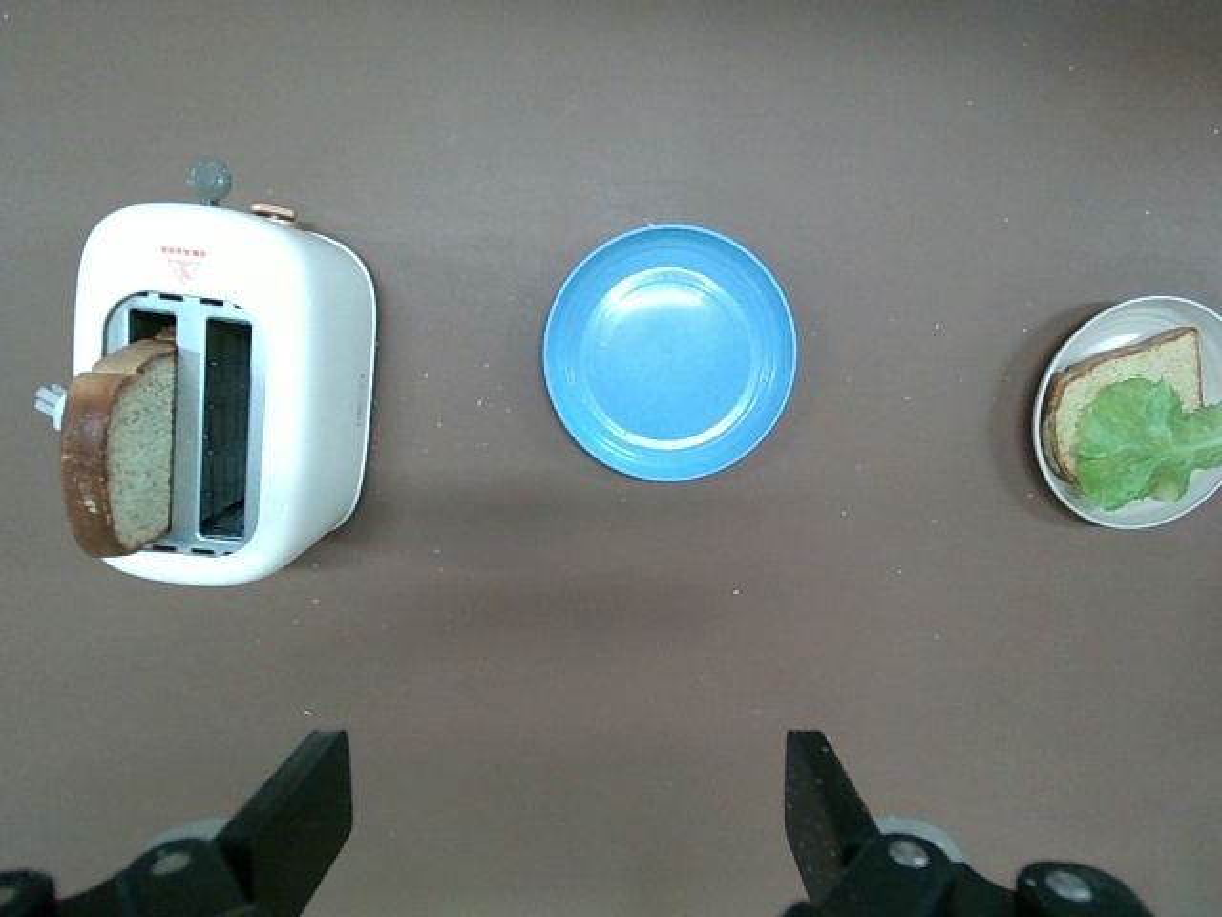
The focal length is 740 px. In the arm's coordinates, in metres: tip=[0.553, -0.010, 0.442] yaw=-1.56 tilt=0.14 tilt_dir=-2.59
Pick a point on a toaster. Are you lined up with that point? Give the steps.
Toaster: at (270, 304)
Going straight down, the gripper lands at: (566, 432)
Offset right in the image ≈ -0.164 m
Offset up in the image ≈ 0.104 m
Image right, in the arm's axes = (cos(yaw), sin(yaw)) = (cos(-1.56), sin(-1.56)) = (0.011, -1.000)
Image up, in the arm's axes = (-sin(yaw), cos(yaw)) = (1.000, 0.011)
Move = offset right · image right + offset up · image up = -0.164 · (0.011, -1.000) + 0.104 · (1.000, 0.011) = (0.102, 0.165) m
New position = tip + move = (0.553, -0.010) + (0.102, 0.165) = (0.655, 0.155) m
Length of the move = √(0.102² + 0.165²) = 0.194 m
Lined up (within 0.02 m)? 0.194 ≥ 0.02, so no
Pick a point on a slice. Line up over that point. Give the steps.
Slice: at (117, 447)
Going straight down, the gripper lands at: (566, 432)
Offset right in the image ≈ -0.222 m
Offset up in the image ≈ 0.034 m (measured parallel to the ground, though from here the point appears below the landing spot)
Image right, in the arm's axes = (cos(yaw), sin(yaw)) = (cos(-1.56), sin(-1.56)) = (0.011, -1.000)
Image up, in the arm's axes = (-sin(yaw), cos(yaw)) = (1.000, 0.011)
Move = offset right · image right + offset up · image up = -0.222 · (0.011, -1.000) + 0.034 · (1.000, 0.011) = (0.032, 0.222) m
New position = tip + move = (0.553, -0.010) + (0.032, 0.222) = (0.585, 0.212) m
Length of the move = √(0.032² + 0.222²) = 0.224 m
Lined up to begin with (within 0.02 m)? 0.224 ≥ 0.02, so no
